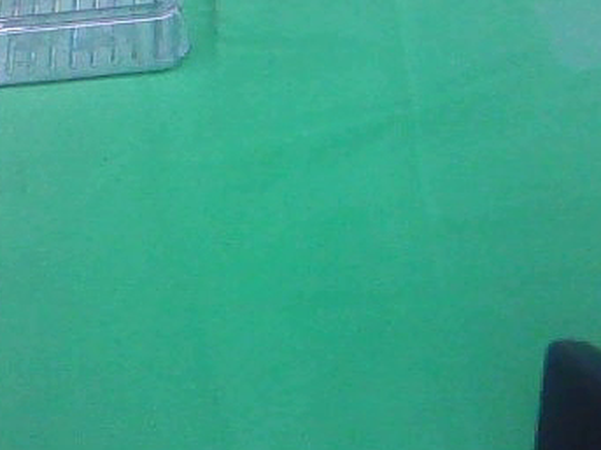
The gripper's remaining advance to be level with the empty tray located at (41, 20) is 30.6 cm.
In this image, the empty tray located at (41, 20) sits on the gripper's left.
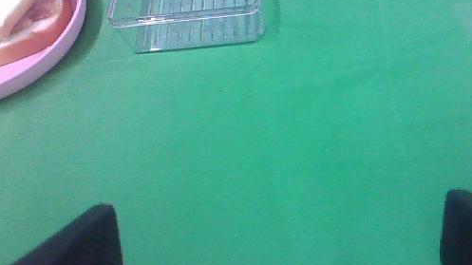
The gripper's remaining advance to be level with the plate located at (26, 63) is 33.5 cm.
In this image, the plate located at (26, 63) sits on the gripper's left.
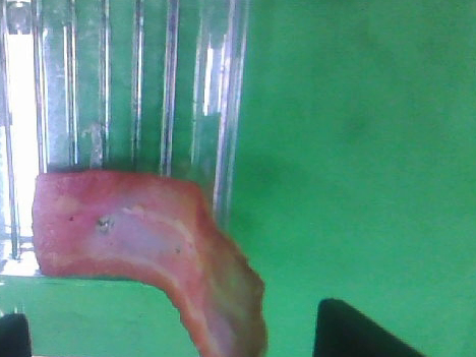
The gripper's remaining advance to be level with the bacon located at (142, 240) is 6.7 cm.
